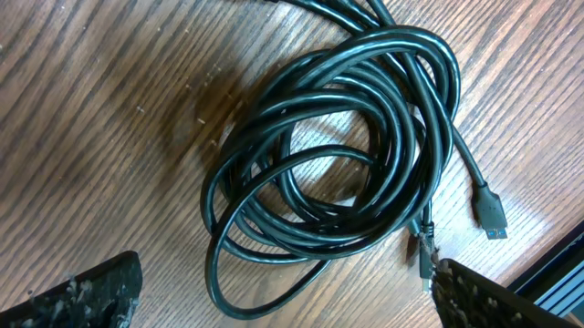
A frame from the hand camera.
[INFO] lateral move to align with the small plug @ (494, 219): right 12.9 cm
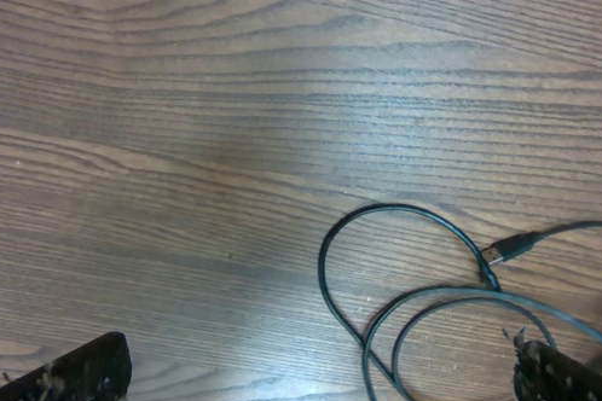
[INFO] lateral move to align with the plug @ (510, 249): right 14.1 cm
